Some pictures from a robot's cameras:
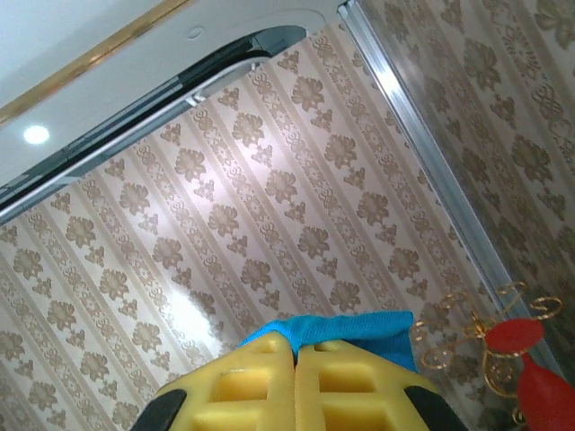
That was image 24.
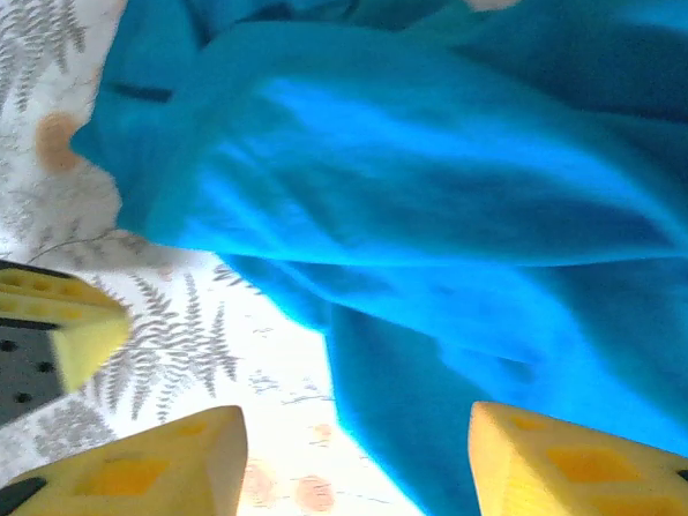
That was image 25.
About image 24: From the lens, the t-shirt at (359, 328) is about 9cm away.
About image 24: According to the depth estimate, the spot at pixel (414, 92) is 64cm from the camera.
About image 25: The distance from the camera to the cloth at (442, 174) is 14cm.
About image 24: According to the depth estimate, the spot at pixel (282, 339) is 8cm from the camera.
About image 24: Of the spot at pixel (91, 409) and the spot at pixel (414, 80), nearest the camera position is the spot at pixel (414, 80).
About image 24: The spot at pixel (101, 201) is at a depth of 74cm.
